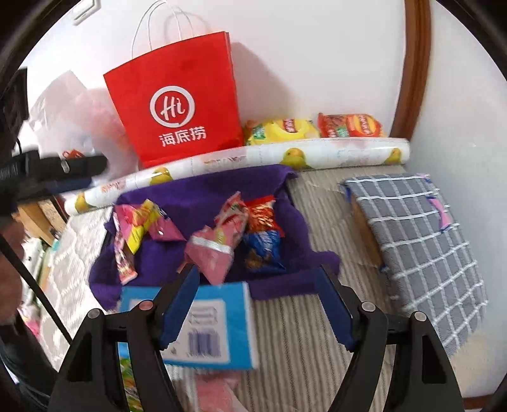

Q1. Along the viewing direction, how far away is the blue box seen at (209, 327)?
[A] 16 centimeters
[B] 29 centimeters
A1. [A] 16 centimeters

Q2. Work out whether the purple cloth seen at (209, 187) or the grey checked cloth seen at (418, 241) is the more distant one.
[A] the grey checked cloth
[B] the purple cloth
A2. [B] the purple cloth

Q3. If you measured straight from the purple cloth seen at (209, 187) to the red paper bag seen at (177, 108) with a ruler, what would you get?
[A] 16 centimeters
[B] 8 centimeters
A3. [A] 16 centimeters

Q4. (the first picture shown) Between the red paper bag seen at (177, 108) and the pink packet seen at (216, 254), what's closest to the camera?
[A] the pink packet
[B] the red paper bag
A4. [A] the pink packet

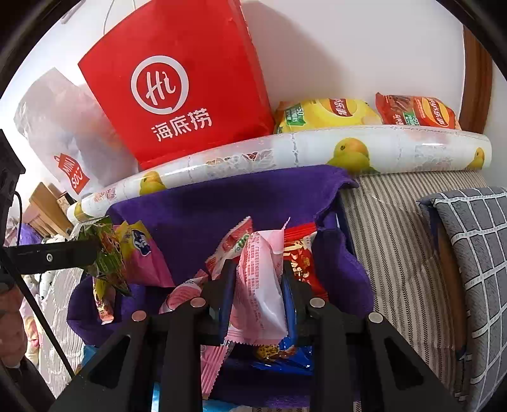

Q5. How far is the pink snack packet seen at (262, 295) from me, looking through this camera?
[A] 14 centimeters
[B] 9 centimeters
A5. [B] 9 centimeters

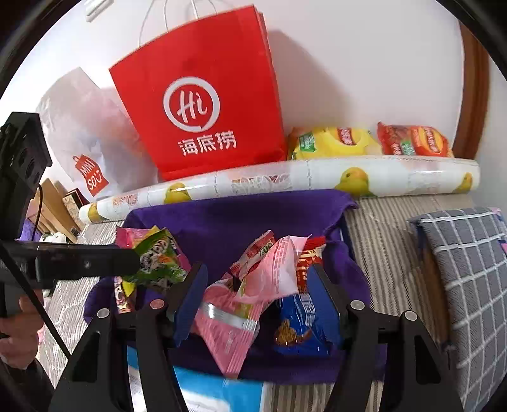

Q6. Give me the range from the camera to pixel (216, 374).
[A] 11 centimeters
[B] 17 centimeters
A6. [A] 11 centimeters

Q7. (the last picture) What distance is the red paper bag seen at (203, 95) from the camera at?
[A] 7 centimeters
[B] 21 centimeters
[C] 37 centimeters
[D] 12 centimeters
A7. [B] 21 centimeters

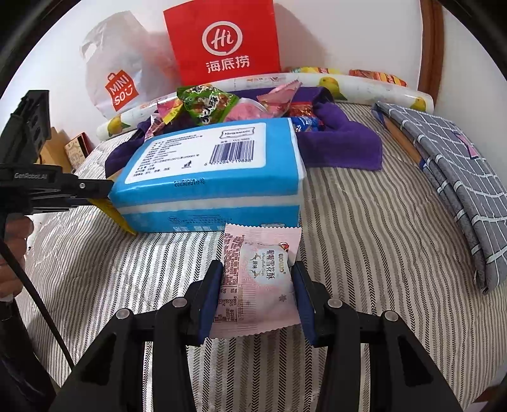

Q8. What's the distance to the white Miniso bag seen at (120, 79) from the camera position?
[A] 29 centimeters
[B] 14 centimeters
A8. [A] 29 centimeters

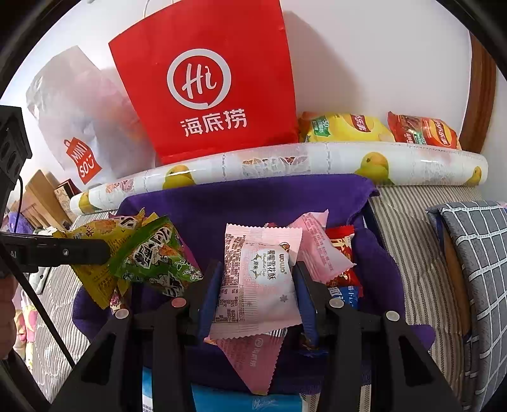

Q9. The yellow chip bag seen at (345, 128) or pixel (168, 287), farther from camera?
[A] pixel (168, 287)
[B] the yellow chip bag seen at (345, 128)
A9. [B] the yellow chip bag seen at (345, 128)

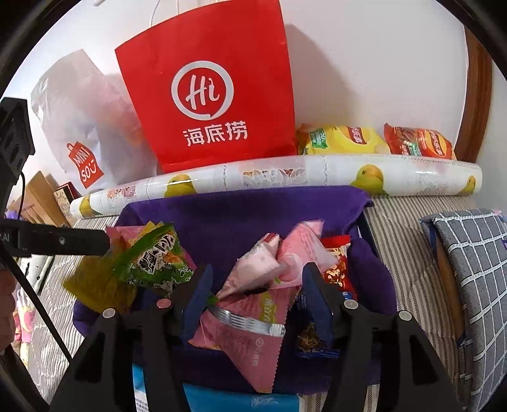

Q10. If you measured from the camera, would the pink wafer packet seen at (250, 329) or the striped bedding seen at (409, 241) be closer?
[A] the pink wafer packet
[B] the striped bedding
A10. [A] the pink wafer packet

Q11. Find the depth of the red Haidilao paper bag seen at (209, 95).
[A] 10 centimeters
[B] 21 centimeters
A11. [B] 21 centimeters

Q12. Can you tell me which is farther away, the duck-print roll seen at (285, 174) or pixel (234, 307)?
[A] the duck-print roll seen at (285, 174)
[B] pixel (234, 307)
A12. [A] the duck-print roll seen at (285, 174)

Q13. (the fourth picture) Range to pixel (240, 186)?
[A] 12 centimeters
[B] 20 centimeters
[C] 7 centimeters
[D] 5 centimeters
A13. [A] 12 centimeters

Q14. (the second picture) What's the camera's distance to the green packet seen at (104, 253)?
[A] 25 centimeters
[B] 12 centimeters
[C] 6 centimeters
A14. [B] 12 centimeters

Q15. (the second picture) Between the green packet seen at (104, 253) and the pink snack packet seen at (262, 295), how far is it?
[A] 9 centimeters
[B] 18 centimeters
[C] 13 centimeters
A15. [C] 13 centimeters

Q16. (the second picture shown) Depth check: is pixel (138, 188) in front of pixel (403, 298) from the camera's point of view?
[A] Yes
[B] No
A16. [B] No

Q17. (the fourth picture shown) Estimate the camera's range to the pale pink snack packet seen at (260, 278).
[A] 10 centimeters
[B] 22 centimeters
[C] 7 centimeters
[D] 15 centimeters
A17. [A] 10 centimeters

